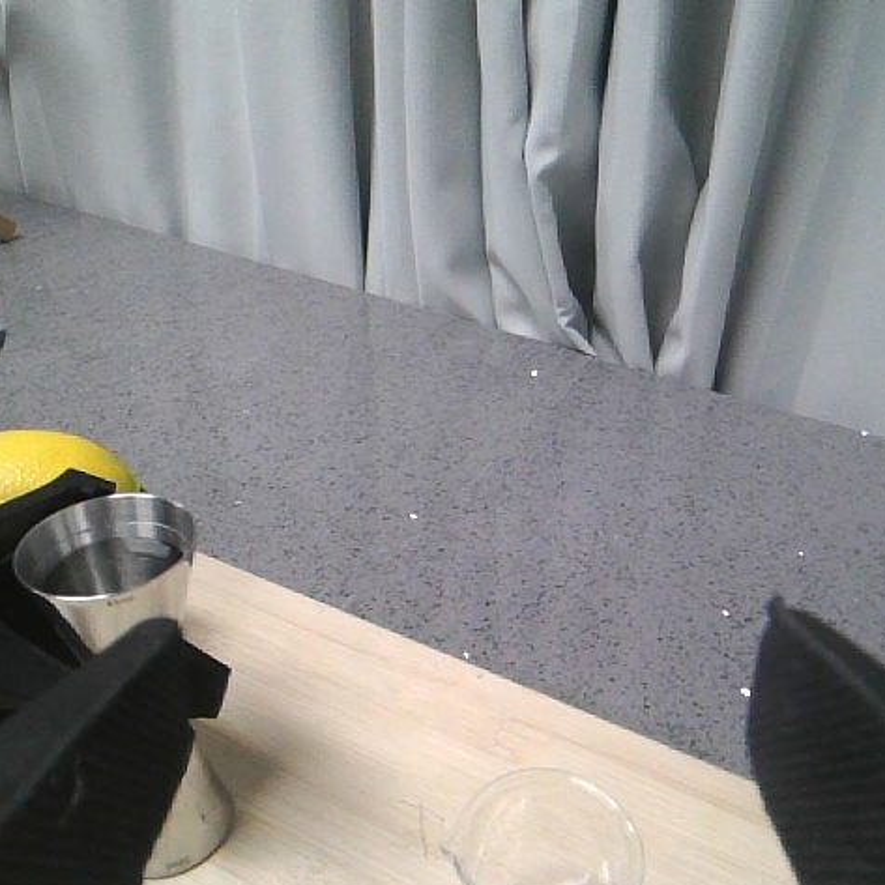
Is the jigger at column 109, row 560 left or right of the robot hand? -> Hmm, left.
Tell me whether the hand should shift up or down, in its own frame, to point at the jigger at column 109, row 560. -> Move the gripper down.
